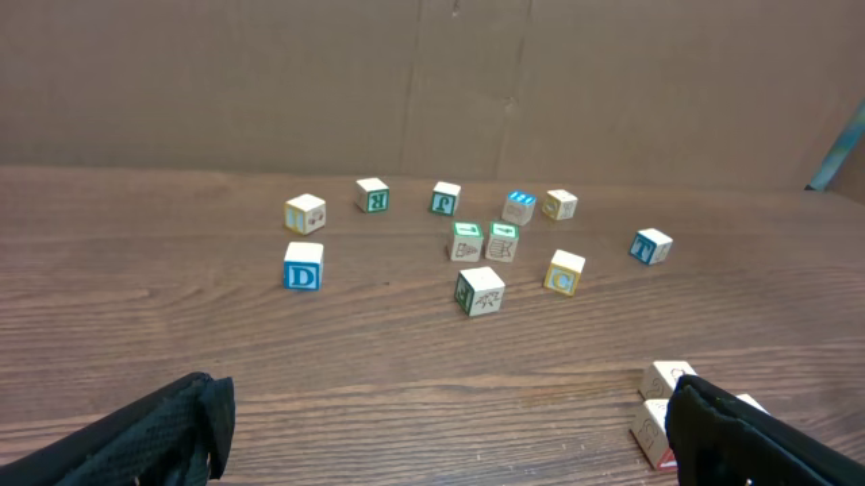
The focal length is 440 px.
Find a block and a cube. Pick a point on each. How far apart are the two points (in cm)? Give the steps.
Block: at (479, 294), depth ≈ 37.3 cm
Cube: at (650, 247), depth ≈ 50.2 cm
Gap across the image ≈ 21.5 cm
Depth gap = 50.2 - 37.3 = 12.9 cm
Distance = √(gap across the image² + depth gap²) = √(21.5² + 12.9²) = 25.1 cm
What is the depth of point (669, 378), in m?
0.308
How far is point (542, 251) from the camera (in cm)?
50.3
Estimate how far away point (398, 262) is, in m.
0.442
